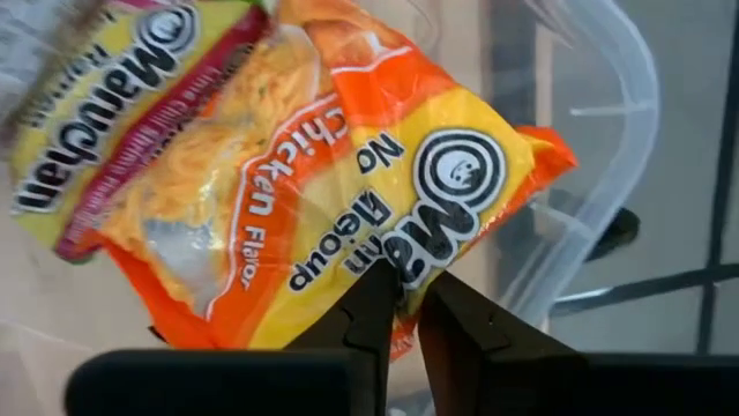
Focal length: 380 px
[request] how far should the hand go to the side and up or down to be in front of the yellow-and-red packet at 92,150
Reply in plain English.
[reply] You point straight at the yellow-and-red packet at 92,150 after moving 11.2 centimetres left and 2.8 centimetres up.
[request] how far in front of the tool tip is the orange noodle packet at 346,173, along the approach
Reply in plain English.
[reply] The axial distance from the jaws to the orange noodle packet at 346,173 is 0.7 centimetres.
[request] Sideways adjustment for the orange noodle packet at 346,173? Reply in plain English.
[reply] The sideways correction needed to align the end effector with the orange noodle packet at 346,173 is 1.7 centimetres left.
[request] How far to go forward till I'm level with the yellow-and-red packet at 92,150? Reply in plain English.
[reply] The approach depth from the fingertips to the yellow-and-red packet at 92,150 is about 3.9 centimetres.
